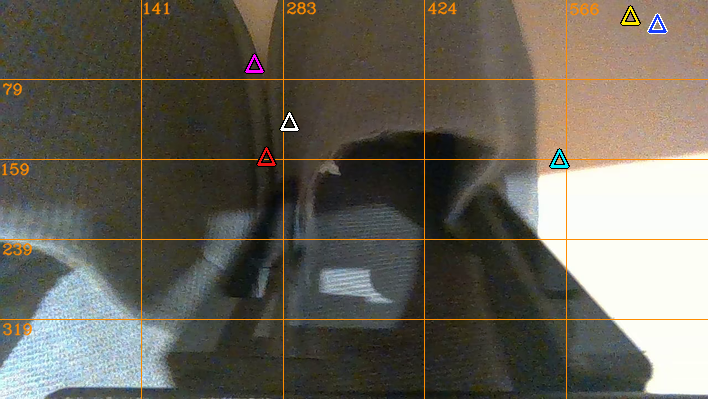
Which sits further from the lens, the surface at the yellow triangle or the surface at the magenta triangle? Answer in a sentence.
The surface at the yellow triangle is further away.
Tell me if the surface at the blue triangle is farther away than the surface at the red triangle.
yes
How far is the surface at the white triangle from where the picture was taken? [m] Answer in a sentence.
The depth is 0.108 m.
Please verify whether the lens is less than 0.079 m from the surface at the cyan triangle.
no
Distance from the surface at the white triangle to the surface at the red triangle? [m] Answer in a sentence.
They're about 0.014 m apart.
